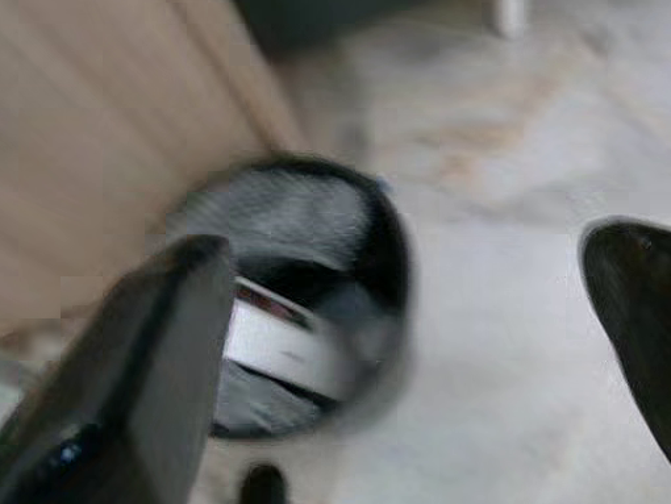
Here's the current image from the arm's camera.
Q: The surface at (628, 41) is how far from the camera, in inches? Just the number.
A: 32.7
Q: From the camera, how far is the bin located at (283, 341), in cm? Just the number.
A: 59.7
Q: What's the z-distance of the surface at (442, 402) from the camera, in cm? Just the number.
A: 67.7
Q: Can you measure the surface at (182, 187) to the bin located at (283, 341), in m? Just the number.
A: 0.211
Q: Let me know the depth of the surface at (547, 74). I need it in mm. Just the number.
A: 838
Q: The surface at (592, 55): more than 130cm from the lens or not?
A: No
